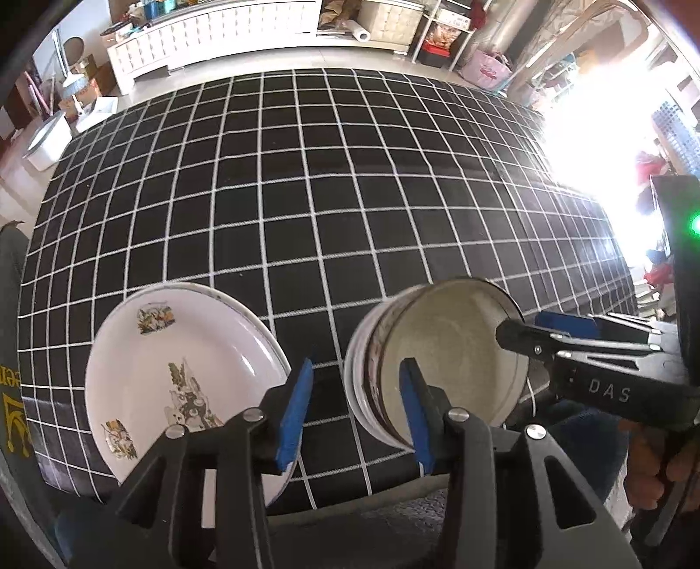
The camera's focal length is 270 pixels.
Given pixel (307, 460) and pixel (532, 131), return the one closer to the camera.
pixel (307, 460)

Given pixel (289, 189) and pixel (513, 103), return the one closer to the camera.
pixel (289, 189)

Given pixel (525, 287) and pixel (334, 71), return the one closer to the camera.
pixel (525, 287)

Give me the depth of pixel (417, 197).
The depth is 26.2 cm.

